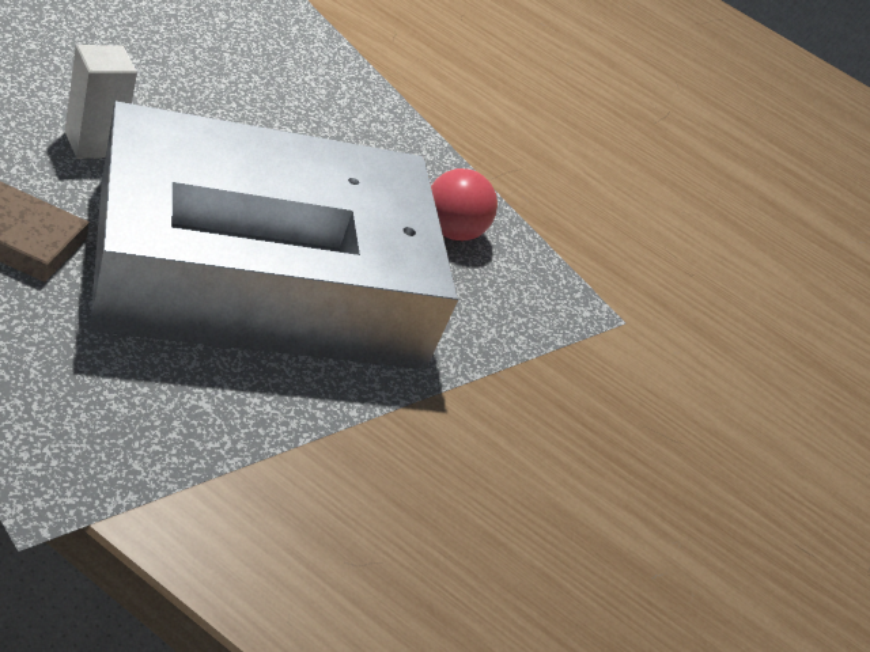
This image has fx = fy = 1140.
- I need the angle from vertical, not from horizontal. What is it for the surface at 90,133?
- 0 deg
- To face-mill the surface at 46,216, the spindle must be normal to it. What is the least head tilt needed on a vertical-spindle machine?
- 0 deg
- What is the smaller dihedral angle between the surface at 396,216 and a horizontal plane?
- 0 deg
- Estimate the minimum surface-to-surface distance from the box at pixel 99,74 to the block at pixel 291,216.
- 0.016m
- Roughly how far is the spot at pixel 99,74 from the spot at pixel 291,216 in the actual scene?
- 0.118m
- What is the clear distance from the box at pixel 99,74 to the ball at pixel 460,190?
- 0.162m
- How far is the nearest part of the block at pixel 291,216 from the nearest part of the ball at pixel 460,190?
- 0.012m
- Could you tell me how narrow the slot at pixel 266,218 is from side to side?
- 0.033m
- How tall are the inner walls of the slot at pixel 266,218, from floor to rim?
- 0.025m
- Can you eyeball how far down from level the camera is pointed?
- 40 deg
